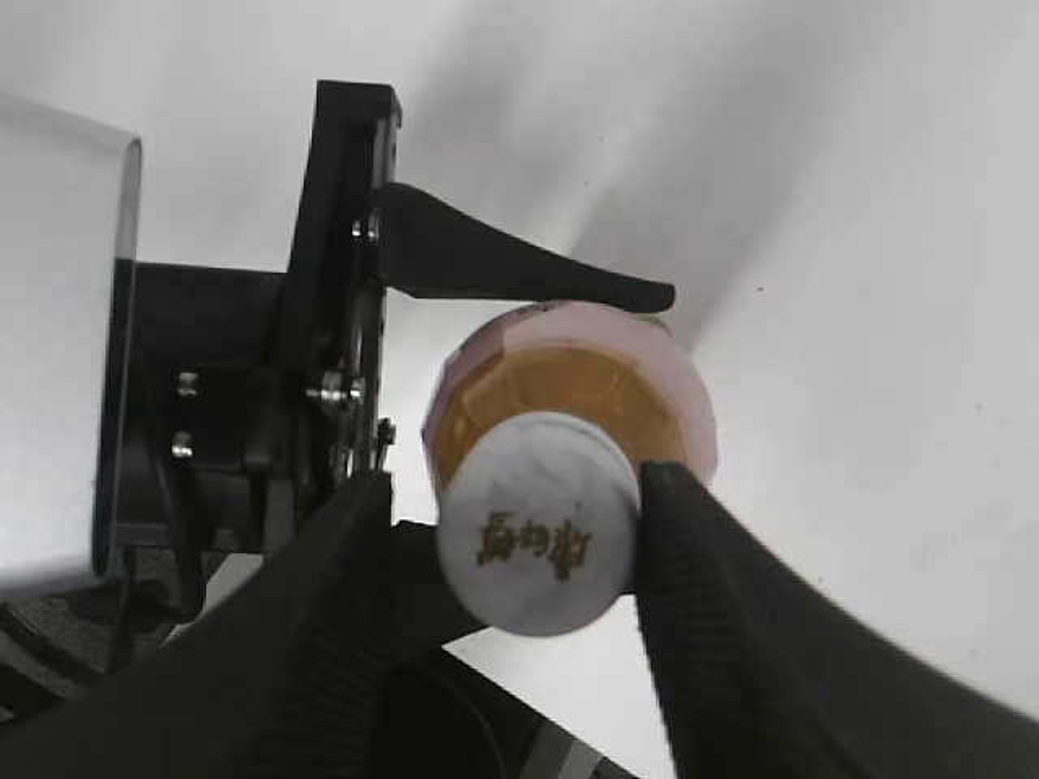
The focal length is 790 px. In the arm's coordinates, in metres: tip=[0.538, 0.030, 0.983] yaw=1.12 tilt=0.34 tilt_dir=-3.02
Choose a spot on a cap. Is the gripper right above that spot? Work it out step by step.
Cap: at (538, 547)
Spot straight below the gripper: (515, 527)
Error right in the image ≈ 0.005 m
Error up in the image ≈ 0.001 m
Image right, in the arm's axes = (cos(yaw), sin(yaw)) = (cos(1.12), sin(1.12)) = (0.436, 0.900)
Image up, in the arm's axes = (-sin(yaw), cos(yaw)) = (-0.900, 0.436)
Move = error right × image right + error up × image up = 0.005 × (0.436, 0.900) + 0.001 × (-0.900, 0.436) = (0.001, 0.005) m
New position = tip + move = (0.538, 0.030) + (0.001, 0.005) = (0.539, 0.035) m
Distance to move = √(0.001² + 0.005²) = 0.005 m
Lined up (within 0.02 m)? 0.005 < 0.02, so yes
